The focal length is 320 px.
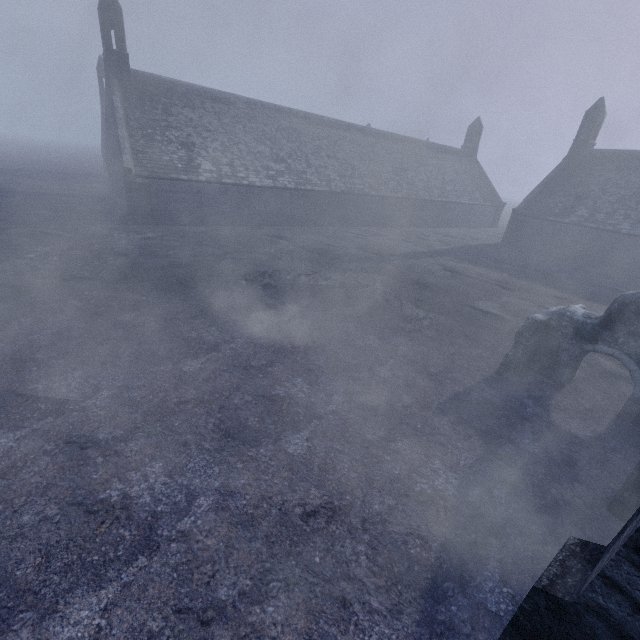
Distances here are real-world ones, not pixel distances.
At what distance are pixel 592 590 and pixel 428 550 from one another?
3.08 m

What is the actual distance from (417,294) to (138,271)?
1164 cm

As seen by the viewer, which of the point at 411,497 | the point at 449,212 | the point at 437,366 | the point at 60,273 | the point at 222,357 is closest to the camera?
the point at 411,497

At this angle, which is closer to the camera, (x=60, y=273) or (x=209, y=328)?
(x=209, y=328)

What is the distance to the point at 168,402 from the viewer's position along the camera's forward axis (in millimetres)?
6324

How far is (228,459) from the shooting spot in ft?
17.4

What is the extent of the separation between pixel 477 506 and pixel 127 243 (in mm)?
17727

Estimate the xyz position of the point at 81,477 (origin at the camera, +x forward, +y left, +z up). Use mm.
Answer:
(4719, 3517, -2323)

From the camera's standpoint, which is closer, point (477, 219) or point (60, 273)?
point (60, 273)

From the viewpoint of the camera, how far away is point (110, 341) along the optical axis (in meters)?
8.01

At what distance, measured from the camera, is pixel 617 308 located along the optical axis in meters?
7.39

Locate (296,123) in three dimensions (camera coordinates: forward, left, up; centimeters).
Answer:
(2872, 211, 1764)

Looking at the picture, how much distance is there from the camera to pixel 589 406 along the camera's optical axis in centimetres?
791

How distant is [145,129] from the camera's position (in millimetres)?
20672

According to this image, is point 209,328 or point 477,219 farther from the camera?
point 477,219

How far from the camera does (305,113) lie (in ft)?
97.7

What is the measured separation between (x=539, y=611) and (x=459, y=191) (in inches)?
1704

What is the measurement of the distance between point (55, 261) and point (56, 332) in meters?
6.42

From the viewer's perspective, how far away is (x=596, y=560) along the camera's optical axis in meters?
2.10

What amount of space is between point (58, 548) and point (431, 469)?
540 centimetres

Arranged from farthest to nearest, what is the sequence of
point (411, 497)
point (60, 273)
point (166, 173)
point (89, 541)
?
point (166, 173) → point (60, 273) → point (411, 497) → point (89, 541)

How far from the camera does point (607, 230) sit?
82.1ft

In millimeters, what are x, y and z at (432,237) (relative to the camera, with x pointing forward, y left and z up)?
(29625, -10415, 7638)
